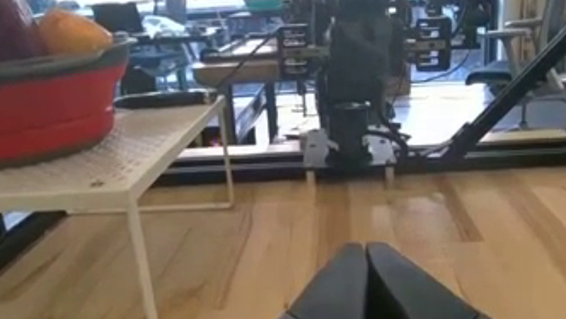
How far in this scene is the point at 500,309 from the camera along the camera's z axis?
422 millimetres

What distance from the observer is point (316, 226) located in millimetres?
608

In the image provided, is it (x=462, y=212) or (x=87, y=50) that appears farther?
(x=462, y=212)

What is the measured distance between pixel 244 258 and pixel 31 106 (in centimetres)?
24.1

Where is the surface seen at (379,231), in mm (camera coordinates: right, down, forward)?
(103, 76, 583)

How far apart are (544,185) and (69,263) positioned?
0.554 meters

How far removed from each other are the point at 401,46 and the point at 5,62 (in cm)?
36.8

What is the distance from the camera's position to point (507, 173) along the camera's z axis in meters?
0.719

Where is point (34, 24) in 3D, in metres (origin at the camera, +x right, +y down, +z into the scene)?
(-0.183, -0.100, 0.425)

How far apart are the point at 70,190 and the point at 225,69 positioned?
1682mm

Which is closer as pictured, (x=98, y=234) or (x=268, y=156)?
(x=98, y=234)

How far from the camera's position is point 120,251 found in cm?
58.9

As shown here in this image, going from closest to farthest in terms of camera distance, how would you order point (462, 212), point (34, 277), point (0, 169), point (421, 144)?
point (0, 169) < point (34, 277) < point (462, 212) < point (421, 144)

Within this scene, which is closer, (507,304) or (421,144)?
(507,304)

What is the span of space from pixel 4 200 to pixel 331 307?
1.138ft

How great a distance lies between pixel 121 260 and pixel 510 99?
51.6 centimetres

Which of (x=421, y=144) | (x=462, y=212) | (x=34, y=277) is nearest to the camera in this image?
(x=34, y=277)

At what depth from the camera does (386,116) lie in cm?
73.4

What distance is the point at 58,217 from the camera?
0.694m

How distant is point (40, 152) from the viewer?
0.427 metres

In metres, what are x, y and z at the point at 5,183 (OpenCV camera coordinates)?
(-0.188, 0.017, 0.390)

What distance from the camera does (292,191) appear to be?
0.719m

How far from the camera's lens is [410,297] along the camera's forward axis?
0.078 metres
